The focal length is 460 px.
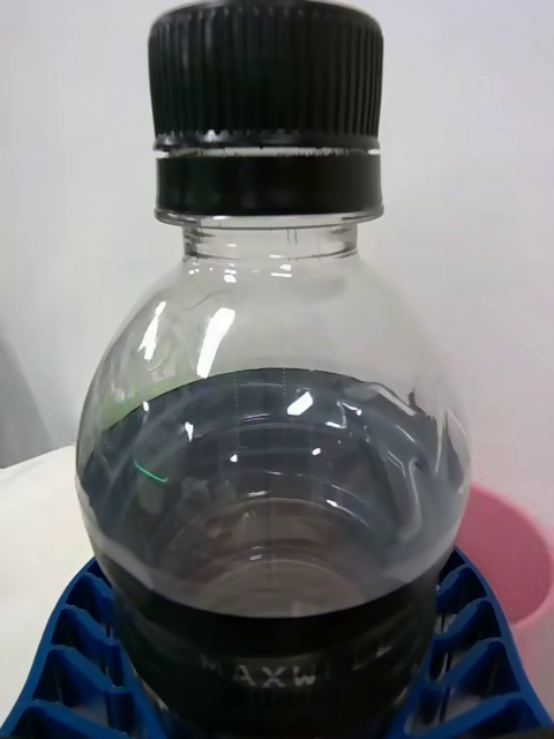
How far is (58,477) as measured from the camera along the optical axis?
2.836ft

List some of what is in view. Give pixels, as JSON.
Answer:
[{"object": "bottle", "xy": [270, 463]}]

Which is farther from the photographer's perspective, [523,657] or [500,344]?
[500,344]

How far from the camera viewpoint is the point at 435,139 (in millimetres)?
316

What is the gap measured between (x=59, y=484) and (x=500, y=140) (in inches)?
33.34

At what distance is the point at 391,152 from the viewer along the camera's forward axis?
34.0cm

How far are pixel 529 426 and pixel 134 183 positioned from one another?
540 mm

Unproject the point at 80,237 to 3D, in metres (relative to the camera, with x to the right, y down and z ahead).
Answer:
(-0.311, -0.220, 0.731)

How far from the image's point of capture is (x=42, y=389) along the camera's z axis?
1.042 m

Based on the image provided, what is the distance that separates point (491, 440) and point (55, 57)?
752 millimetres

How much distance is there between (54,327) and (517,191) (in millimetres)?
842

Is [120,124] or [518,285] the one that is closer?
[518,285]

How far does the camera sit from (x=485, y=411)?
33.6cm

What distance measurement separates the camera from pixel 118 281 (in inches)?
27.06

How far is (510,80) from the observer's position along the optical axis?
0.277 m

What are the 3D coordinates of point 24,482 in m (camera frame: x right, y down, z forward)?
(-0.468, 0.207, 0.852)

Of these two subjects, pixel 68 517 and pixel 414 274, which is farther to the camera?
pixel 68 517

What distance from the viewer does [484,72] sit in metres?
0.285
